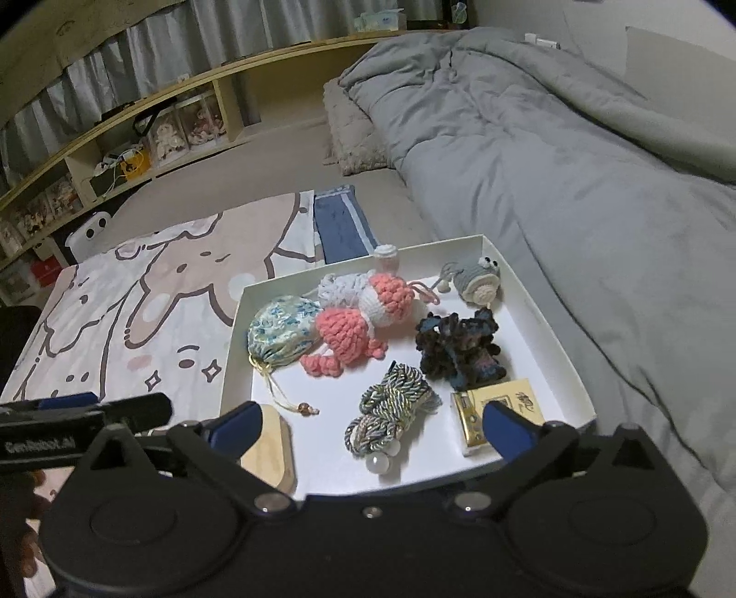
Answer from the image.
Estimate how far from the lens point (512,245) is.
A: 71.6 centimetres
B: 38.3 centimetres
B

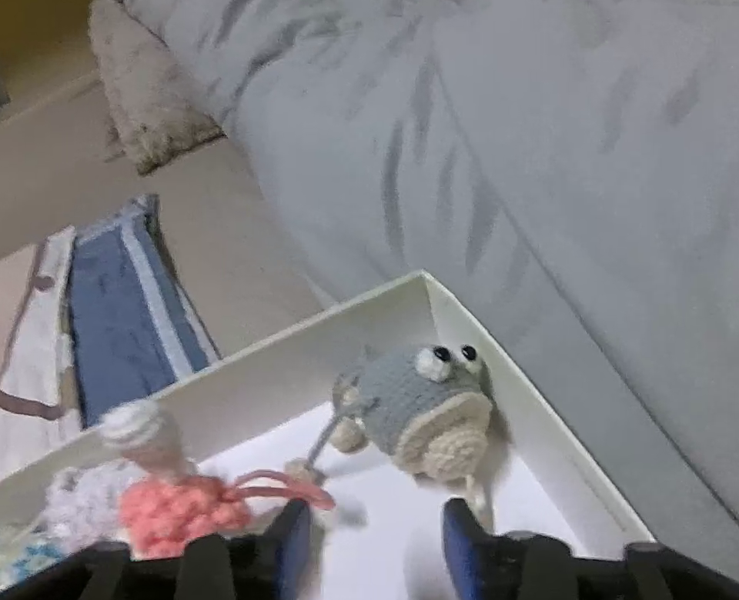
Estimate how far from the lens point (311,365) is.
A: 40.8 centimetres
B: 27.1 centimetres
B

